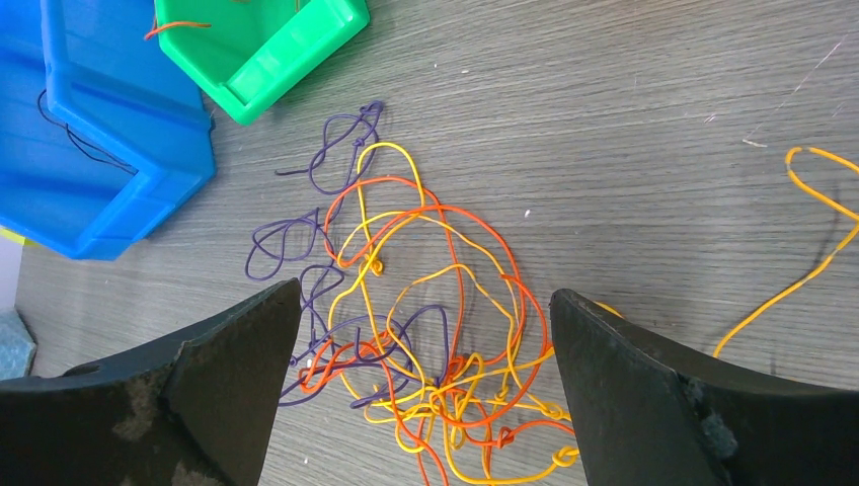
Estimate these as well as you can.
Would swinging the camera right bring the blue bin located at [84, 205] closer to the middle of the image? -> no
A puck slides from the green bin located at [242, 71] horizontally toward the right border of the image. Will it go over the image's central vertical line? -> yes
